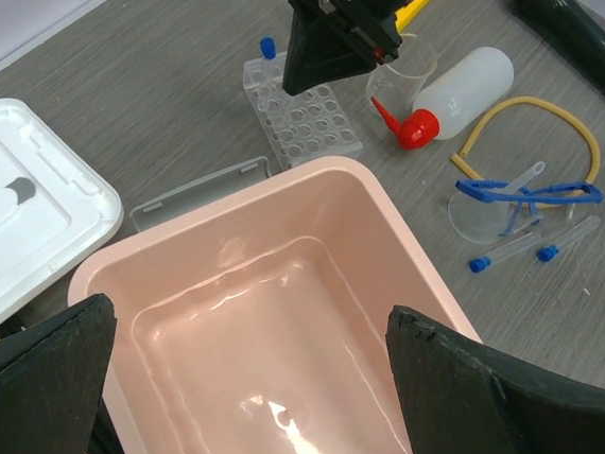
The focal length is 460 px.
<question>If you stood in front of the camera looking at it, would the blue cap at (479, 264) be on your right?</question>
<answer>no</answer>
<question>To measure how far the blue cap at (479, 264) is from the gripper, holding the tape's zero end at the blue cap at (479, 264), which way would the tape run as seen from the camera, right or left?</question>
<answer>left</answer>
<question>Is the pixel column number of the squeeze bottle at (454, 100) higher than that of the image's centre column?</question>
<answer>yes</answer>
